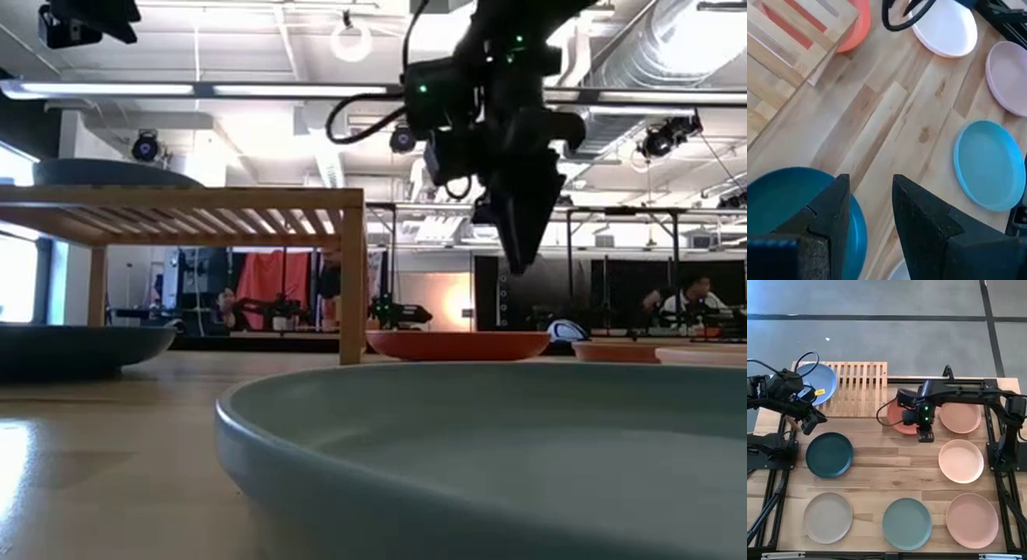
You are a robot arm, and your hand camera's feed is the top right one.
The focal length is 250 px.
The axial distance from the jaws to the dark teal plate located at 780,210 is 20.2 centimeters.
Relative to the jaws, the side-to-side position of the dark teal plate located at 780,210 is 11.1 centimeters left.
